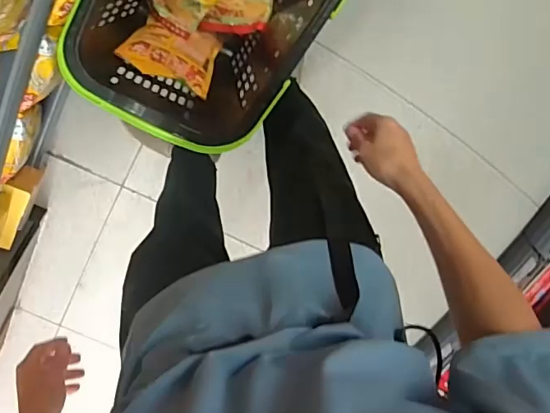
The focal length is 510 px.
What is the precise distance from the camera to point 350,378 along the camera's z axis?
1.080 feet

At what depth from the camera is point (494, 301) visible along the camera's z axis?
1.423 ft

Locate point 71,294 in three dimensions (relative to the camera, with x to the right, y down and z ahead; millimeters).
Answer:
(-675, 287, 1564)

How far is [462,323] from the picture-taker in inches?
17.74

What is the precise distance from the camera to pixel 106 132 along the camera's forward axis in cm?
129.9

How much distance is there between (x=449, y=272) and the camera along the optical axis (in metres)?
0.484

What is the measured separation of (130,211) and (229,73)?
56.4 centimetres

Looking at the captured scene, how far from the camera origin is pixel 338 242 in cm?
54.4

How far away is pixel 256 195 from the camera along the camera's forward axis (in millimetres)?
1387

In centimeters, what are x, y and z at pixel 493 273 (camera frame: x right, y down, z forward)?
(21.0, 5.5, 44.4)

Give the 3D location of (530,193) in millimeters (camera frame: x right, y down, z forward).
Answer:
(824, -71, 1472)

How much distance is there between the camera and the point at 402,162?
557 mm

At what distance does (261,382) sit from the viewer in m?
0.341
